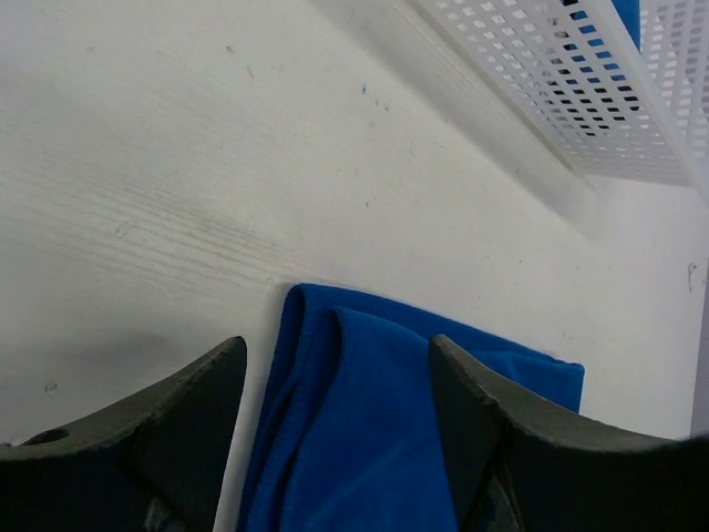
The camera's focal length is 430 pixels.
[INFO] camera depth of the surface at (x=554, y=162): 375 mm.
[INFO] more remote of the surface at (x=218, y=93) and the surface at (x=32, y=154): The surface at (x=218, y=93).
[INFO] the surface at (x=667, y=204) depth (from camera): 570 mm.
